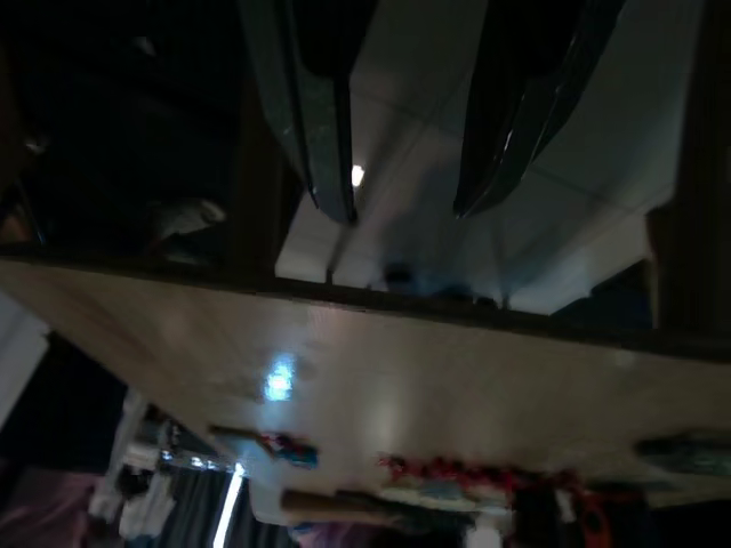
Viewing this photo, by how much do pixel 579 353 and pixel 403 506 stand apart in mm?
869

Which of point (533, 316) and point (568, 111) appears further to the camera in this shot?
point (533, 316)

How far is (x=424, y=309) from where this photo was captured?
0.862 feet

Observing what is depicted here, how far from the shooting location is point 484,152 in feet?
0.288

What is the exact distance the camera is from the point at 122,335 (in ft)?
1.190

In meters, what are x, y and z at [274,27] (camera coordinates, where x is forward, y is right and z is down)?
(0.063, -0.013, -0.035)

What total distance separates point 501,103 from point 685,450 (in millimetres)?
408

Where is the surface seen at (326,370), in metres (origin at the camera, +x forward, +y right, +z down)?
(0.362, -0.033, 0.069)

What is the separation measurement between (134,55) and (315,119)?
1.118 m

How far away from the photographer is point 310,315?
0.912 feet

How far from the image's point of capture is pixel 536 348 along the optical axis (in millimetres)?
272

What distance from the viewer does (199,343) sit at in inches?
13.86

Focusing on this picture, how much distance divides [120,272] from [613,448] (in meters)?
0.433

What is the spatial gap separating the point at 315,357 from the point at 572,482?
0.427m

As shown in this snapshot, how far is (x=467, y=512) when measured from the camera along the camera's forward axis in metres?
1.028

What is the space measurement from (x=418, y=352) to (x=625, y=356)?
11.9cm

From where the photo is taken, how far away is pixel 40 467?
99.5 centimetres

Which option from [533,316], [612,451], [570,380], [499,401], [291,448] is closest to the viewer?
[533,316]

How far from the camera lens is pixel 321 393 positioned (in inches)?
16.48

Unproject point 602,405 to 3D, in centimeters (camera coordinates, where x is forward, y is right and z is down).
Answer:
(33.8, 17.0, 9.0)

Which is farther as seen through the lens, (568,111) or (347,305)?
(347,305)

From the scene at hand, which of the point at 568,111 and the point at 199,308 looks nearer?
the point at 568,111

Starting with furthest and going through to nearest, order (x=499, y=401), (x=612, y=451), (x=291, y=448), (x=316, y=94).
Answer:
(x=291, y=448)
(x=612, y=451)
(x=499, y=401)
(x=316, y=94)
